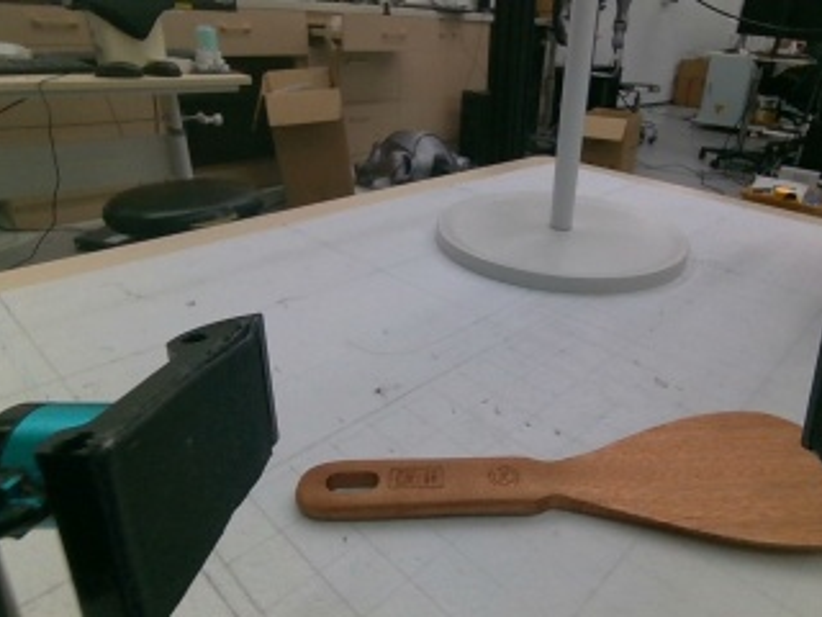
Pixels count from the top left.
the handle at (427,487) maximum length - 3.8 inches
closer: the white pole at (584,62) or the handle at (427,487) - the handle
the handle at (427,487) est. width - 0.8 inches
